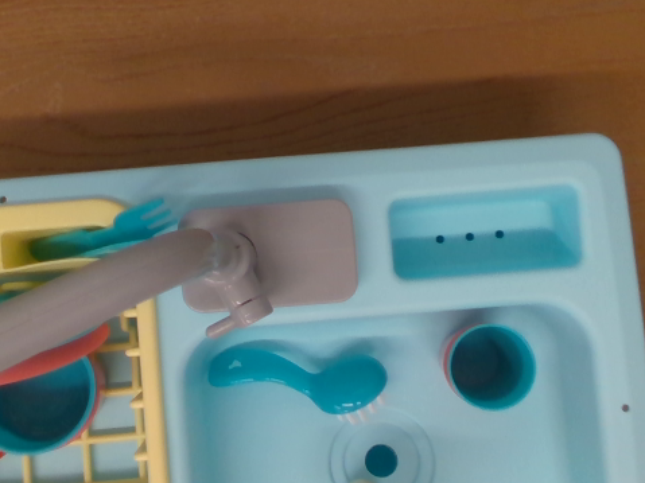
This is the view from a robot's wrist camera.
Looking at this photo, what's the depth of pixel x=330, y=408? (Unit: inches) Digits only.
17.0

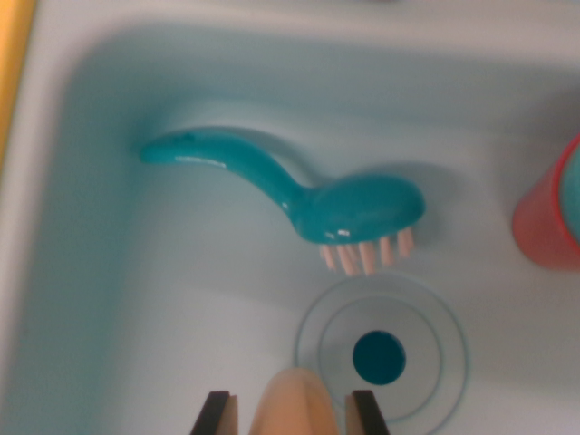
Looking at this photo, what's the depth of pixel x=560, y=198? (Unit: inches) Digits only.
5.3

